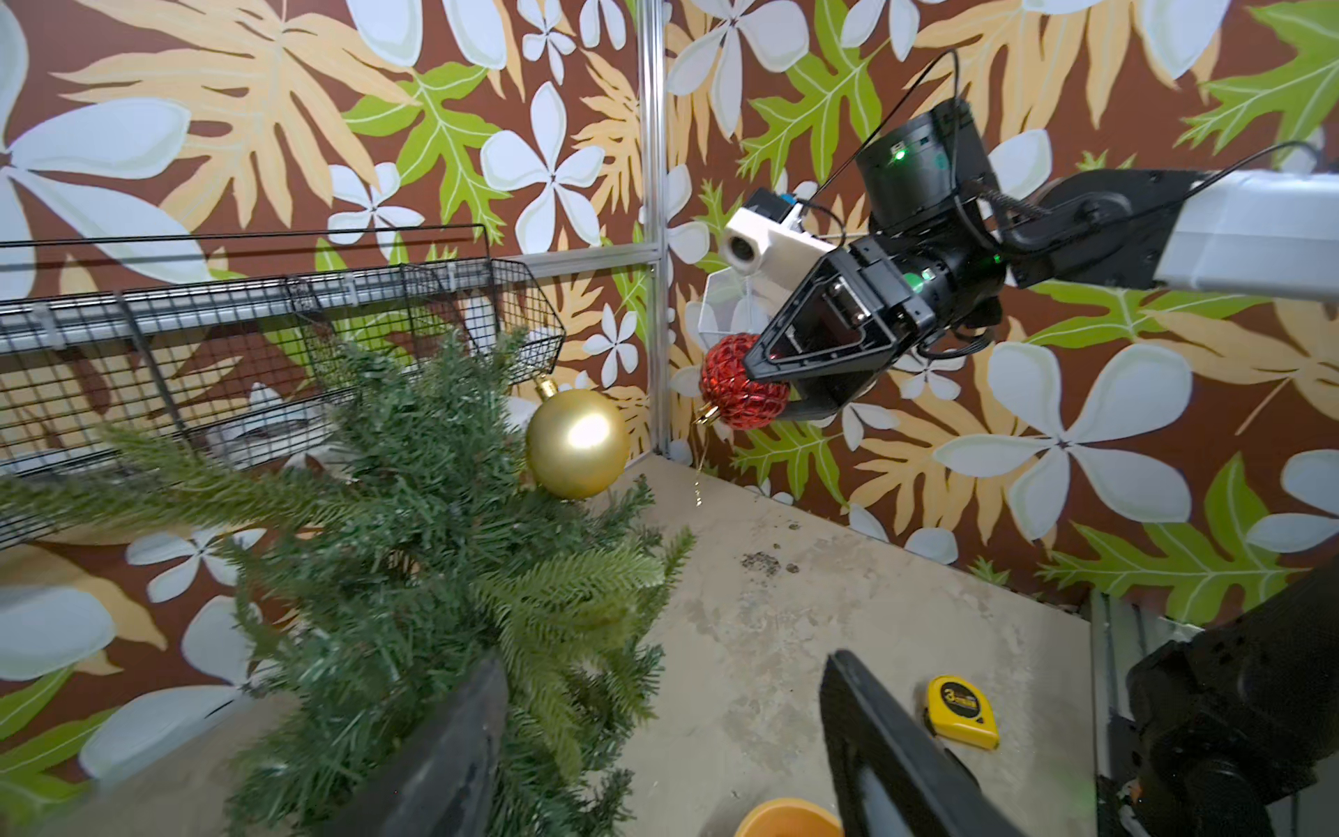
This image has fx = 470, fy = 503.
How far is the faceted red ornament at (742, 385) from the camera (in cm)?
26.9
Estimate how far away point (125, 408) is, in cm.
40.9
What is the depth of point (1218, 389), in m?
0.487
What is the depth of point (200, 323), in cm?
41.4
